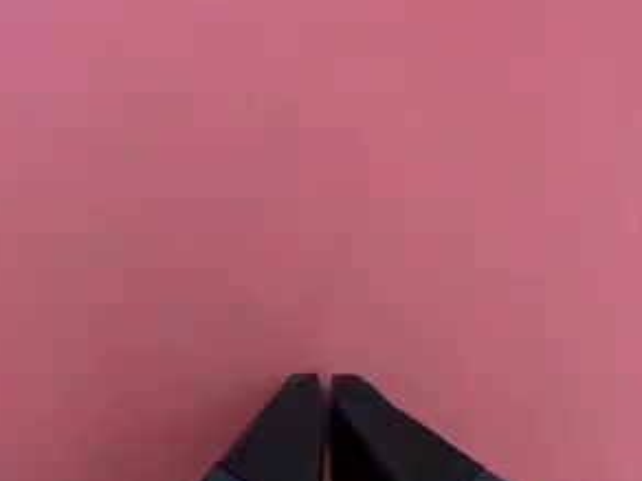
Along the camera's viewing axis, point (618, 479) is 5 in out.
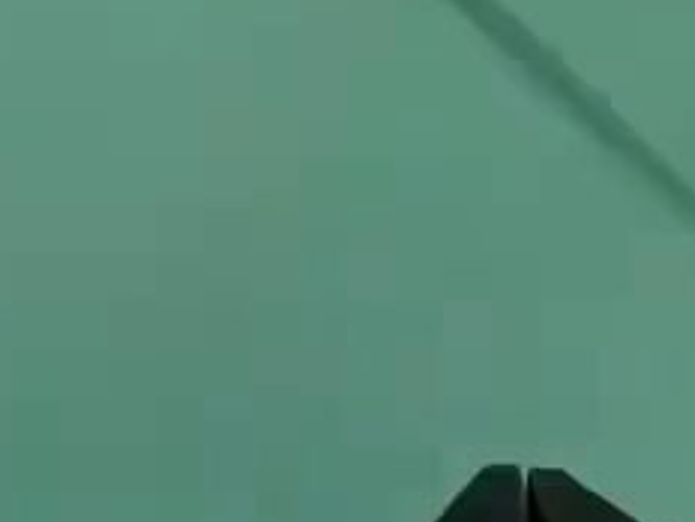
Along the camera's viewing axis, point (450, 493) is 6 in out.
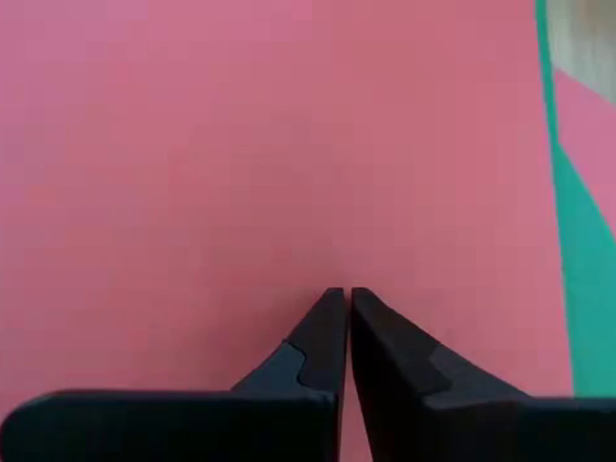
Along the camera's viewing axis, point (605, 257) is 5 in out.
